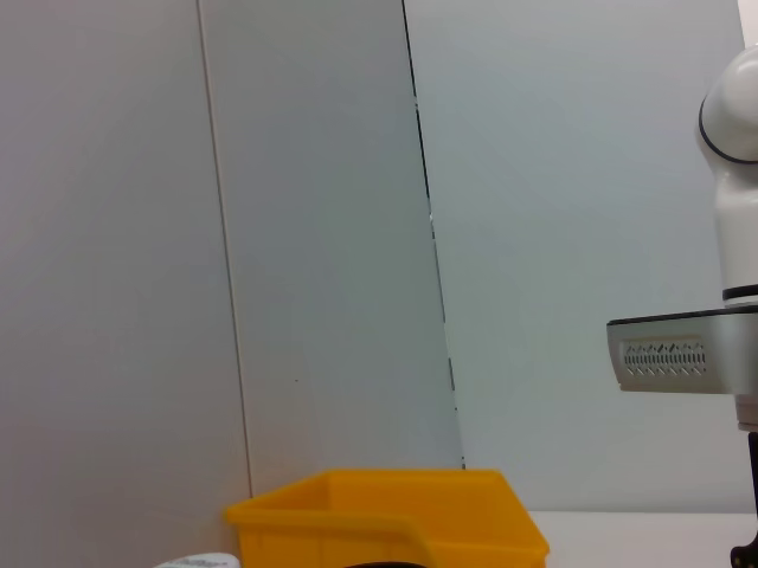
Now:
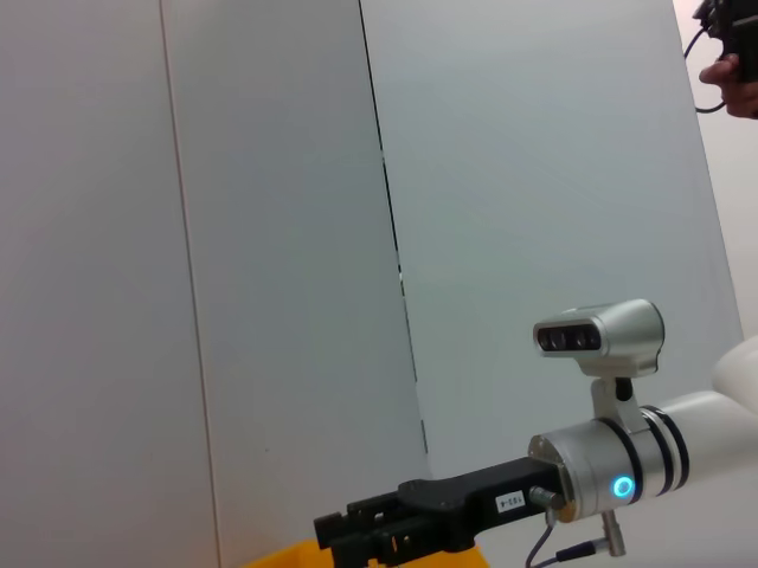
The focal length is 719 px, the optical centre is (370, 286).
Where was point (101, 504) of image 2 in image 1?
[140, 425]
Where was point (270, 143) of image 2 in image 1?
[302, 76]
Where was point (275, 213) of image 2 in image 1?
[307, 148]
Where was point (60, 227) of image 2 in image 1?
[97, 155]
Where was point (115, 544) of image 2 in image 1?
[154, 464]
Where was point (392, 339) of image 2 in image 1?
[422, 278]
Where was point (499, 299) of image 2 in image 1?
[530, 240]
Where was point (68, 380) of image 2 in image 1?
[107, 305]
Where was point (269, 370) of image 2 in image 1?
[300, 305]
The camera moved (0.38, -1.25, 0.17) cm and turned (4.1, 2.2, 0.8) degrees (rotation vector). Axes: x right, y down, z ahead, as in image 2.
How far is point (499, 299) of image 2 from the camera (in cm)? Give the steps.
Same point in image 1: (530, 240)
Lens distortion: small
Corrected for the turn = (530, 240) rotated by (-4.1, -2.2, -0.8) degrees = (501, 290)
Parallax in y = 290 - 299 = -9 px, too small to triangulate
Estimated depth ≈ 96.3 cm
